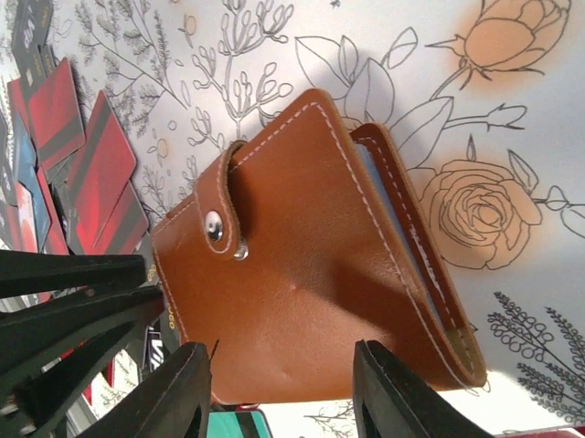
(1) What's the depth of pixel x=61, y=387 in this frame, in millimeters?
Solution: Roughly 147 mm from the viewpoint.
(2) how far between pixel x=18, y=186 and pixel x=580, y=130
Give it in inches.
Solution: approx 16.1 in
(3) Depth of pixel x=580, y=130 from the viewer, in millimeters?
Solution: Roughly 78 mm.
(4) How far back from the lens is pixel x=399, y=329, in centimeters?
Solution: About 9.5 cm from the camera.
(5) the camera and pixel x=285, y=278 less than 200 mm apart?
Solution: Yes.
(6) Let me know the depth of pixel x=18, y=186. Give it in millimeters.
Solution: Roughly 349 mm.
